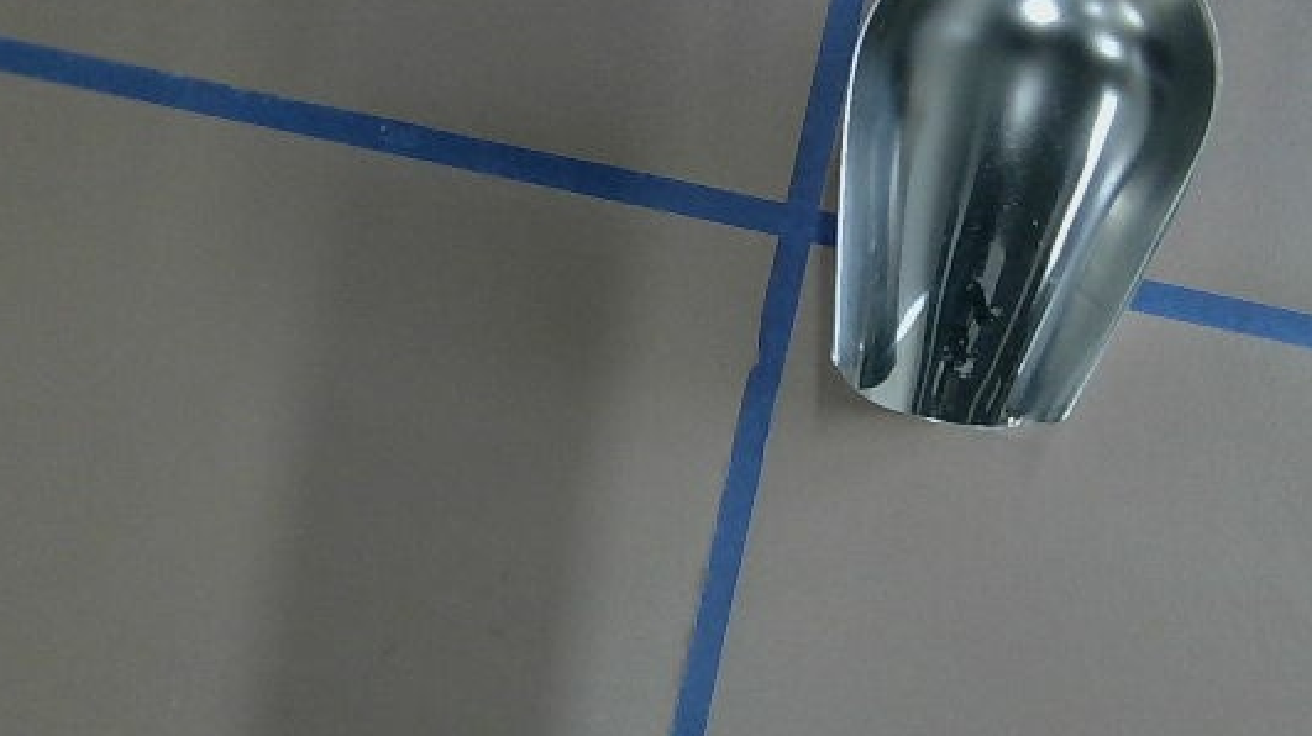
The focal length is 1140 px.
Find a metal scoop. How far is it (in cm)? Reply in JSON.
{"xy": [1034, 77], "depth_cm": 30.3}
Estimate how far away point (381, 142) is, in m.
0.33
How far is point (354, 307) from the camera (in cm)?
33.5
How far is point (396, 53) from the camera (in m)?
0.33
